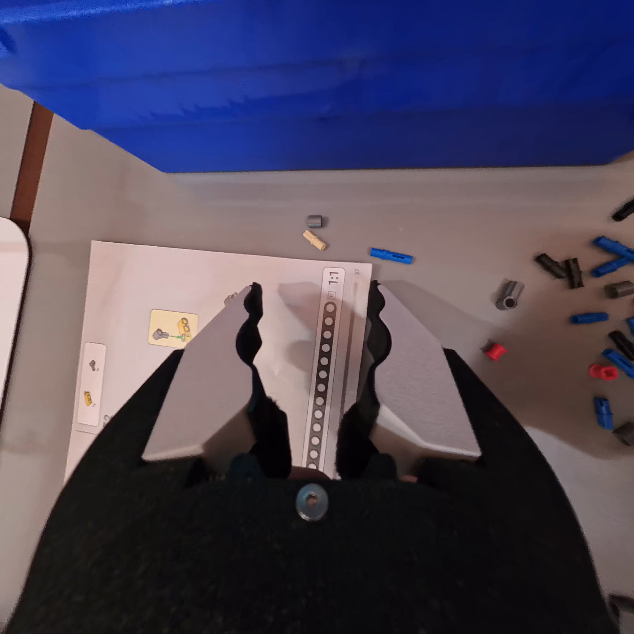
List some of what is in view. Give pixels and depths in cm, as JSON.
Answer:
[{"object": "open white instruction booklet", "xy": [212, 274], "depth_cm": 17.3}, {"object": "grey table", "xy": [446, 212], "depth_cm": 15.3}]

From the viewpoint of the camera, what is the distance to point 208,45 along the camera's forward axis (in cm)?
8.1

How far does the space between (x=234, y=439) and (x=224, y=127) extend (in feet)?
0.44

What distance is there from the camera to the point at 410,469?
6.6cm

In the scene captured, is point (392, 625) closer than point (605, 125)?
Yes

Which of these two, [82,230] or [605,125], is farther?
[82,230]

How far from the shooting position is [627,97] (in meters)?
0.09

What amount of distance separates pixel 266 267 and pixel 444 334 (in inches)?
4.47

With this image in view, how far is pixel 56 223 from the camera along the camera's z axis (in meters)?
0.19

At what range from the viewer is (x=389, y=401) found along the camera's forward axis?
0.242 ft

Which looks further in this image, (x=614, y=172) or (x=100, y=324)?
(x=100, y=324)

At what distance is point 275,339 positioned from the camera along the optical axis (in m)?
0.17

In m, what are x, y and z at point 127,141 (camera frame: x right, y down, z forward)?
(-0.101, -0.094, 0.142)

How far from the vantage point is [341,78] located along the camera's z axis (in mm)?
92

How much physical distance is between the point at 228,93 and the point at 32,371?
9.24 inches

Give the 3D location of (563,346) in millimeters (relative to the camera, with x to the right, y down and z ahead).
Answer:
(132, 16, 143)

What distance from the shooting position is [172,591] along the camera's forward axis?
4.0 centimetres

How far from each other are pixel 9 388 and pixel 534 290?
0.36 metres
